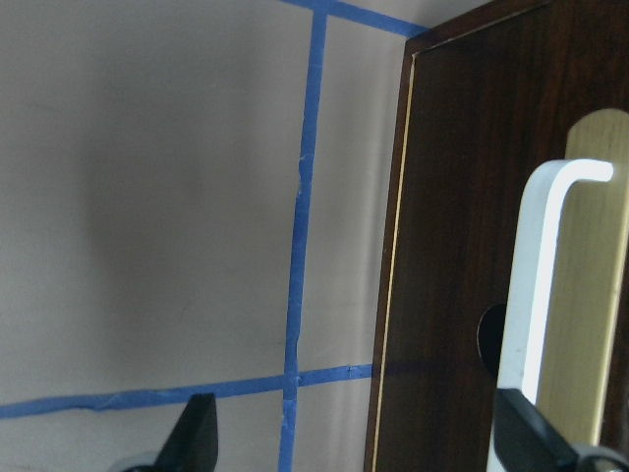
Operator: Gripper-frame vertical error to the white handle seen at column 535, row 295 (mm)?
Robot: Jog 36 mm up.
Operator: Give the along-axis distance from the fingertip plane to the white handle seen at column 535, row 295. (Unit: mm)
Robot: The white handle seen at column 535, row 295: 10 mm.
Operator: Compared with the jaws, is the white handle seen at column 535, row 295 on the left or the right?
Robot: Right, no doubt.
